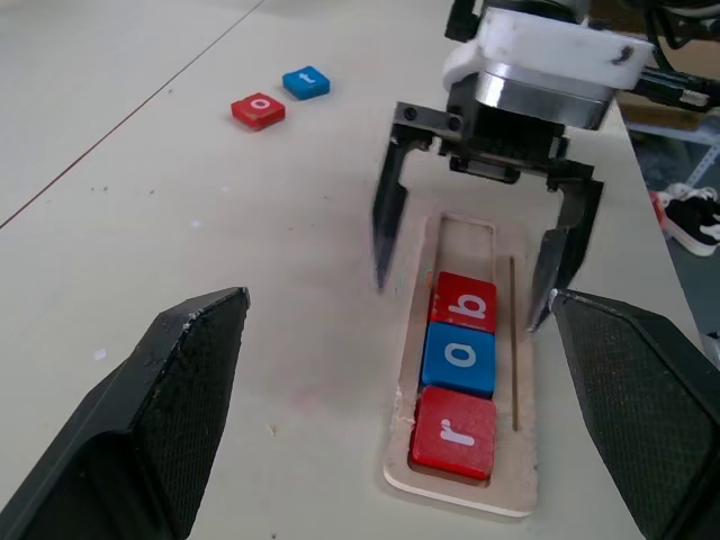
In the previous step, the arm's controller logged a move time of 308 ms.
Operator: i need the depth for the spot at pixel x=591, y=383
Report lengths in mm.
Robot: 85 mm
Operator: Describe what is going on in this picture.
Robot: A robot gripper is positioned over a wooden tray holding red and blue lettered blocks on a pale table, with two more blocks lying farther away.
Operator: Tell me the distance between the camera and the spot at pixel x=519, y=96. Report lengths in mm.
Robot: 131 mm
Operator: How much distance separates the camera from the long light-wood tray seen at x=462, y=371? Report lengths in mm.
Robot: 190 mm
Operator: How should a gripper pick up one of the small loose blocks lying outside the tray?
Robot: Close the fingers gently on two opposite sides of the block and lift it straight up.
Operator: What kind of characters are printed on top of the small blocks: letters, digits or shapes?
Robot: Letters
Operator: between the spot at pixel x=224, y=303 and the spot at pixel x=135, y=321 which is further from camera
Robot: the spot at pixel x=135, y=321
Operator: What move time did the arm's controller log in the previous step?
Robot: The controller logged a move time of 308 ms.
